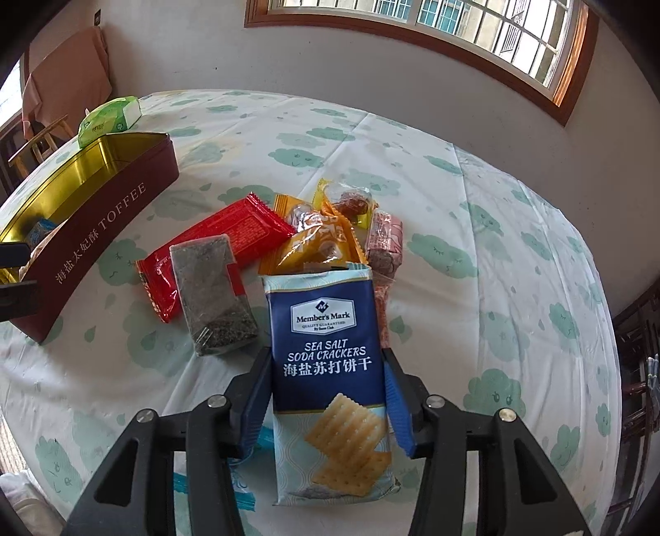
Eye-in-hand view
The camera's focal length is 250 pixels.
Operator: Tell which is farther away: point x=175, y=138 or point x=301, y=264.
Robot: Probably point x=175, y=138.
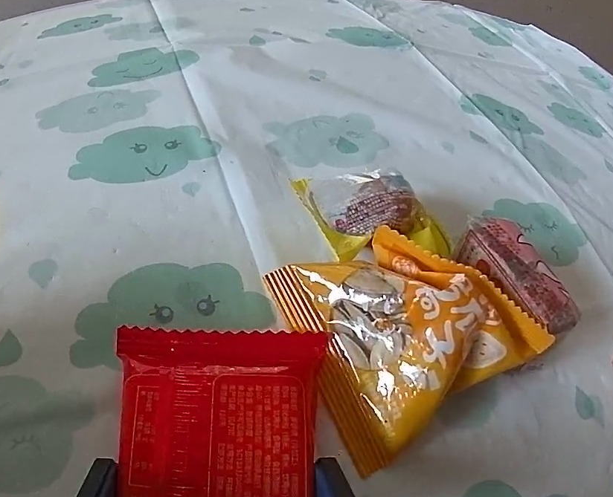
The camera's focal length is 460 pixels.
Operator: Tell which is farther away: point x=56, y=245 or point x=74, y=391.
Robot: Probably point x=56, y=245.
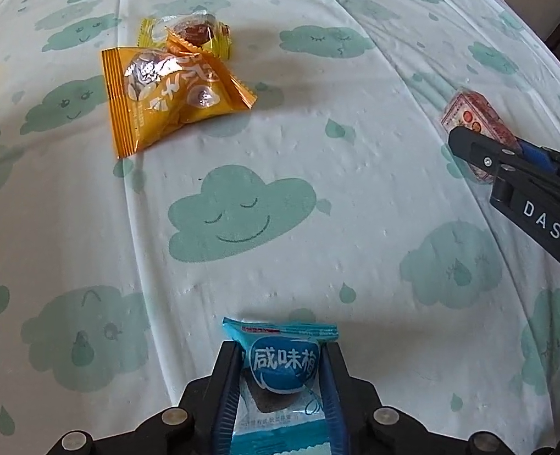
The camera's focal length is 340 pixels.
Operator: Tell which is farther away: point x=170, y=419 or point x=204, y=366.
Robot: Probably point x=204, y=366.
